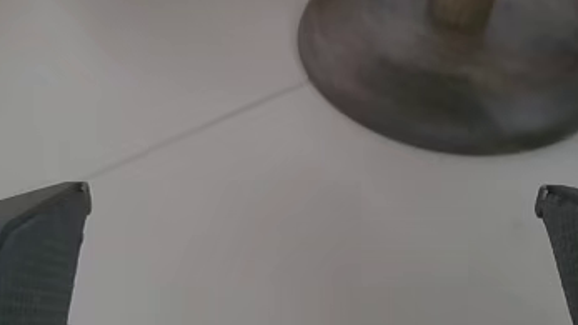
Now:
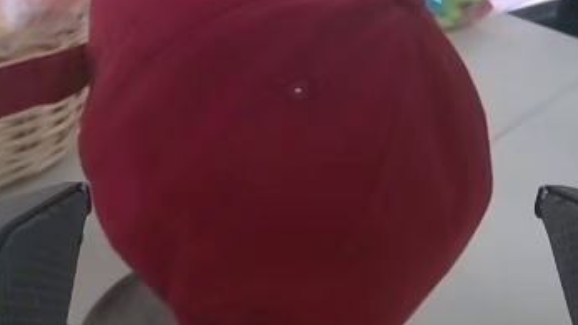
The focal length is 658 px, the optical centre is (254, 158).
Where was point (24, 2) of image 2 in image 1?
out of view
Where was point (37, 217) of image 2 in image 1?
on the gripper
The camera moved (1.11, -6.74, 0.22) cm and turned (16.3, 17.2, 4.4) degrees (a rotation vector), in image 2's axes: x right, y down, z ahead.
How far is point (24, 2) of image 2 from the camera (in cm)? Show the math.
In image 1: out of view, so can't triangulate
Depth by eye ~ 38.6 cm
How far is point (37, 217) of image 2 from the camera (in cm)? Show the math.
In image 1: it moves with the camera, so can't triangulate
Depth by eye ~ 8.3 cm
